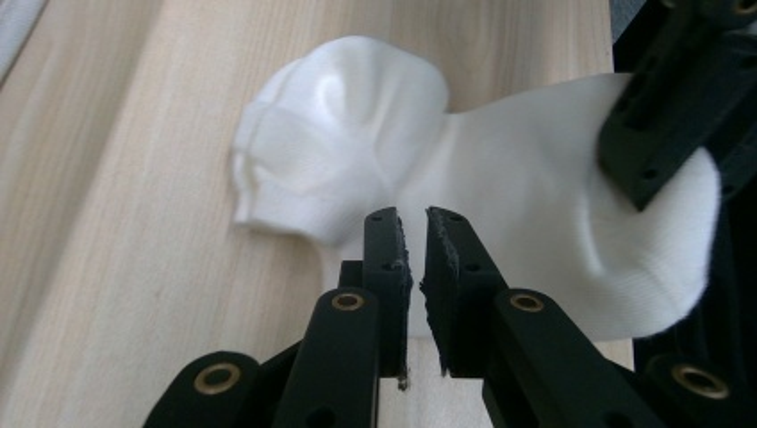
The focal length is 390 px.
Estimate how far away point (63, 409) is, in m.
0.12
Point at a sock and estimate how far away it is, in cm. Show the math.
Location: (500, 179)
Edges: (231, 165), (714, 233)
Apparent size = √((714 - 231)² + (233 - 165)²) = 488 px
True size ≈ 14.2 cm
Distance = focal length × true size / apparent size = 390 × 14.2 / 488 = 11.3 cm
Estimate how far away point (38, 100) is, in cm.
13.6
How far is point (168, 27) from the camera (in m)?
0.15
